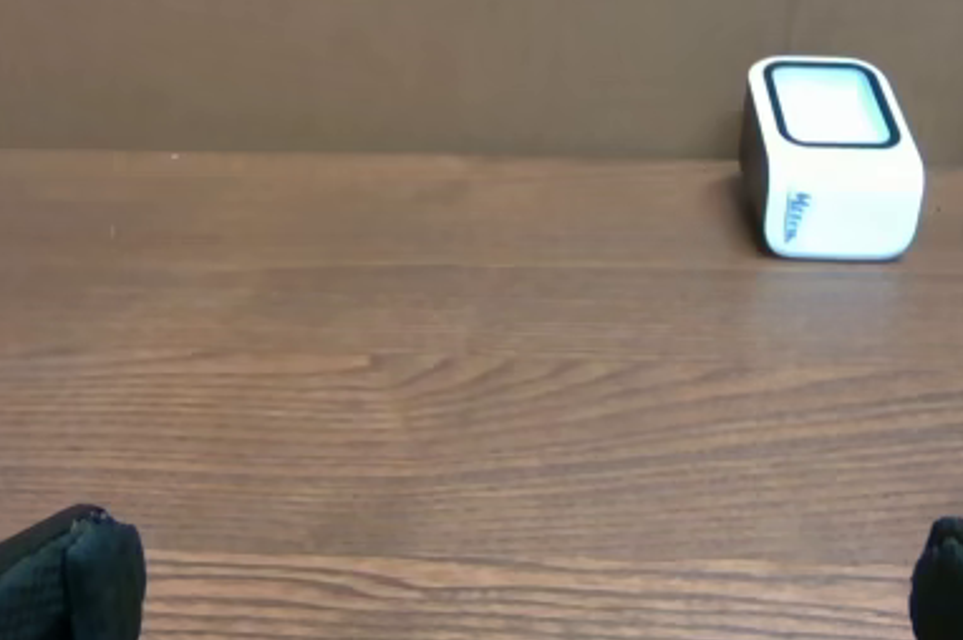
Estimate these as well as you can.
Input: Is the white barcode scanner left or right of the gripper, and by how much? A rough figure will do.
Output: 18 cm right
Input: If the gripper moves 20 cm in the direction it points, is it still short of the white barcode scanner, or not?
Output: yes
